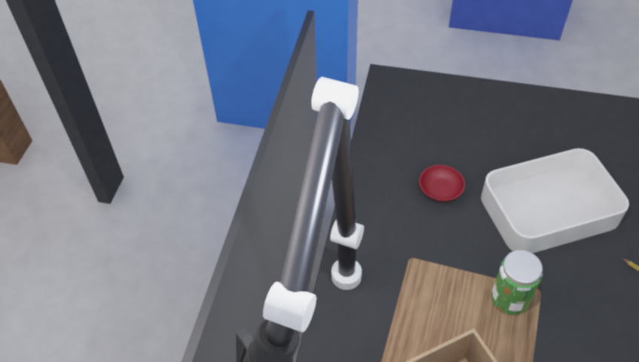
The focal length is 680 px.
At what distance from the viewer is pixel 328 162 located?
987mm

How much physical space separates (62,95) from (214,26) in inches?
24.51

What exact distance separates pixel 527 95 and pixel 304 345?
3.229 ft

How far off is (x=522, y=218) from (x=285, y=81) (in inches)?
27.13

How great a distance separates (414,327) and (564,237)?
428 mm

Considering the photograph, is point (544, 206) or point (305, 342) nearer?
point (305, 342)

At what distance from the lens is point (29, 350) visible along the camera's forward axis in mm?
2316

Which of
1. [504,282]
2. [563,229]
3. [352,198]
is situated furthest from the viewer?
[563,229]

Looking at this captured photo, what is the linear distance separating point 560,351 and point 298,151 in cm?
93.8

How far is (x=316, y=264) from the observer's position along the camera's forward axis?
2504mm

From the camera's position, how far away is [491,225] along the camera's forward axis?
1664mm

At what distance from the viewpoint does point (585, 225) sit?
1584 millimetres

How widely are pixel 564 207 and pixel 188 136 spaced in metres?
1.72

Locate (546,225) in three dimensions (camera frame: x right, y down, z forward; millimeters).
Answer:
(554, 108, 1658)

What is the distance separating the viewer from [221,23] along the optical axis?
2518mm

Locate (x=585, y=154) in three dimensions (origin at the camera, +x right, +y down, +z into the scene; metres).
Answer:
(0.675, -0.066, 1.723)

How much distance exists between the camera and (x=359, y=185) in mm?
1750

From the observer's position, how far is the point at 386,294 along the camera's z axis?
1552mm

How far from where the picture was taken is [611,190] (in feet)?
5.47

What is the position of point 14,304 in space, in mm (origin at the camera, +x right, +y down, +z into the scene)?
(-1088, 440, 2428)

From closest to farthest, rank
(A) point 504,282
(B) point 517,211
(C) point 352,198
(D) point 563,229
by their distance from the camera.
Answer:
(C) point 352,198 → (A) point 504,282 → (D) point 563,229 → (B) point 517,211

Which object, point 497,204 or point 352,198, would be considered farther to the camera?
point 497,204
